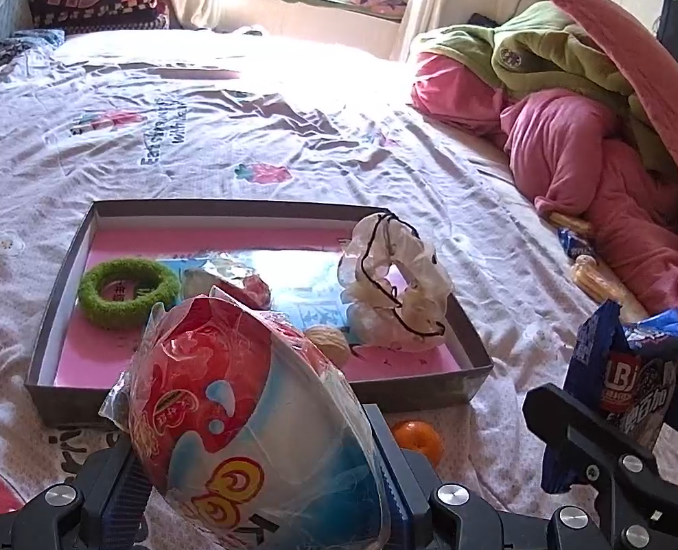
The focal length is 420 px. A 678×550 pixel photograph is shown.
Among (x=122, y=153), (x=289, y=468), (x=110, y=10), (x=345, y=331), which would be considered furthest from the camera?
(x=110, y=10)

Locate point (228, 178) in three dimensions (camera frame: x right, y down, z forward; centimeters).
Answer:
(-12.9, -11.7, 48.7)

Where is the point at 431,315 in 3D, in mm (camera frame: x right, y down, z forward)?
(72, 30, 318)

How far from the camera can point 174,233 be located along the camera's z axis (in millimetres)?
376

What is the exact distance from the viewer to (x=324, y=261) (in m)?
0.391

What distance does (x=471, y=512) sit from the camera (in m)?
0.072

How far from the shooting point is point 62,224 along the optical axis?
0.341 m

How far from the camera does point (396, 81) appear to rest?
3.907 feet

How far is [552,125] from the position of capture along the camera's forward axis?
2.211 ft

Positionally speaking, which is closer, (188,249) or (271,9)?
(188,249)

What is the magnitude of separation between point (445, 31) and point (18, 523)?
131.3 cm

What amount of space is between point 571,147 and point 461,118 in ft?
1.185

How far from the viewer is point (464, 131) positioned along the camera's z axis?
96.0 centimetres

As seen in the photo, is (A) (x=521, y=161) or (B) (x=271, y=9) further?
(B) (x=271, y=9)

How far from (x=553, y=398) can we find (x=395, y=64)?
5.388 ft

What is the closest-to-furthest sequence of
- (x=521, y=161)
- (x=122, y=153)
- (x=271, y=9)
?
(x=122, y=153), (x=521, y=161), (x=271, y=9)

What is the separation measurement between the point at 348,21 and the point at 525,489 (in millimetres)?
3063

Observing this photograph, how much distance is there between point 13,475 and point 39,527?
16.9 cm

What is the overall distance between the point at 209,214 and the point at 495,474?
1.090 ft

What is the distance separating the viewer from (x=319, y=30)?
261.4 cm

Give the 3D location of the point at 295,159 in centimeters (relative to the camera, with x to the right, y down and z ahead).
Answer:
(-5.7, -16.1, 57.2)

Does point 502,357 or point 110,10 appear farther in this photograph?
point 110,10

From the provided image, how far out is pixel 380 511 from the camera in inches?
3.03
